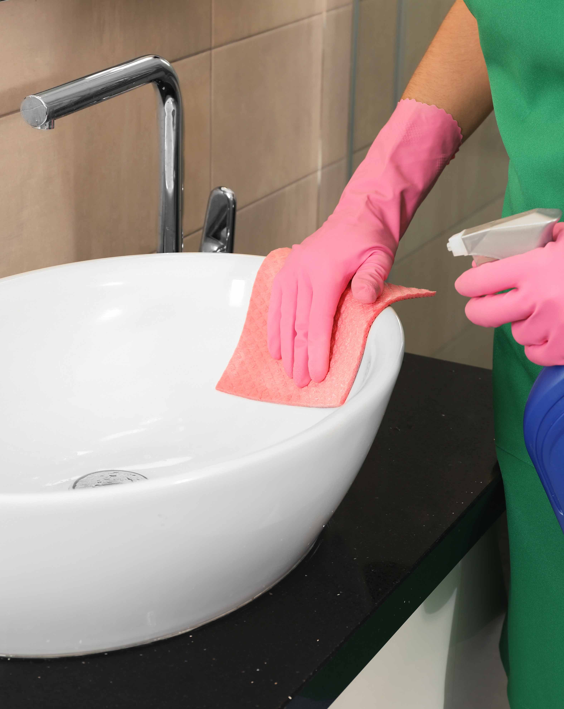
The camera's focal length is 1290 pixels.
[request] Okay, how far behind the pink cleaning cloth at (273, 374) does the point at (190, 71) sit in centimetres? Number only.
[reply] 32.9
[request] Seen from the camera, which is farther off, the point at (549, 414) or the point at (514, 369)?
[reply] point at (514, 369)
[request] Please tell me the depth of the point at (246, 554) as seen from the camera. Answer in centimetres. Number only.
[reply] 86.2
